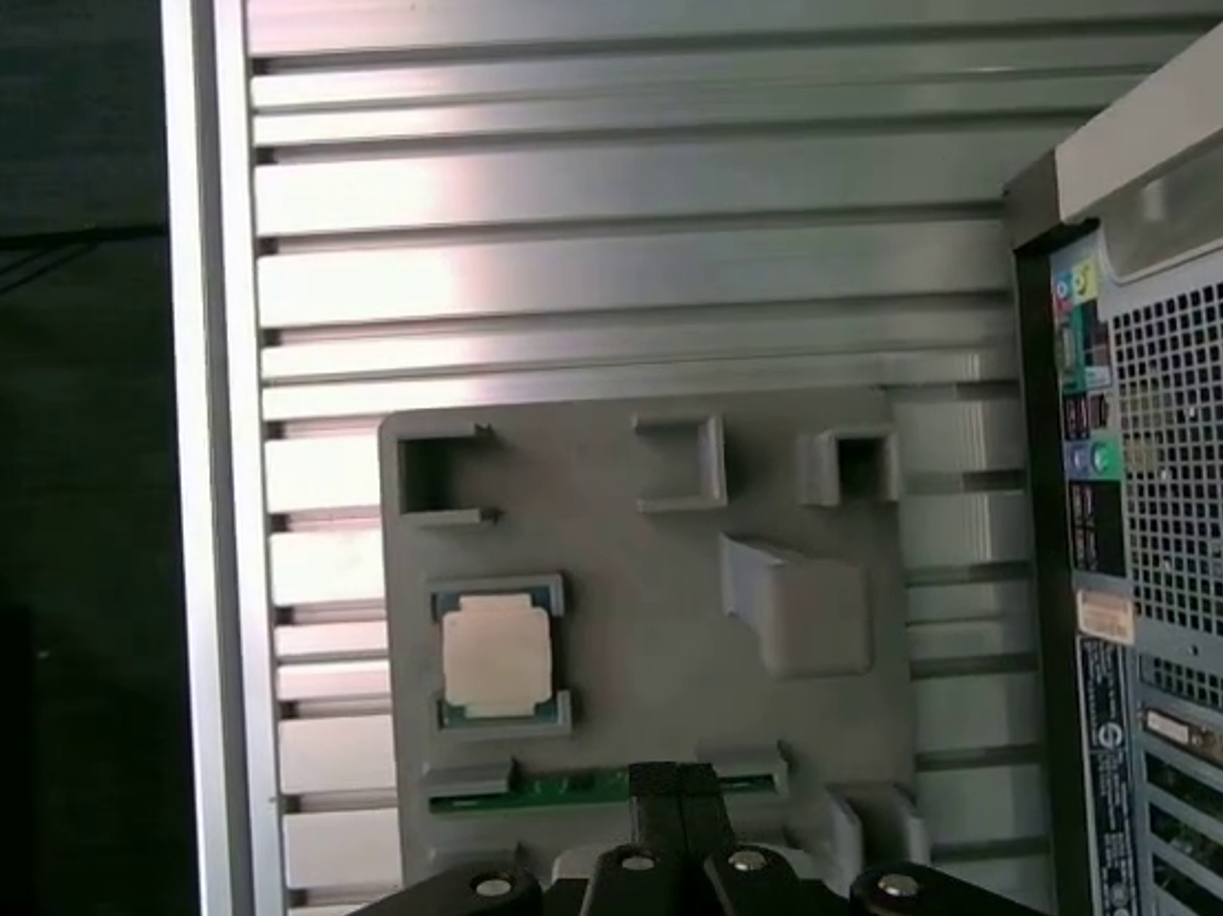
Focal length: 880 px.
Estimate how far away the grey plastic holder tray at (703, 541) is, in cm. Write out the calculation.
Real span ≈ 21.7 cm
Opposite edges: (390, 658), (904, 630)
Span in pixels = √((904 - 390)² + (658 - 630)²) = 515 px
Distance from the camera = focal length · real span / span in pixels = 880 · 21.7 / 515 = 37.1 cm
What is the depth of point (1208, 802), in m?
0.31
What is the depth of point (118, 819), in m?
1.18
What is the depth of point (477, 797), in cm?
34.5
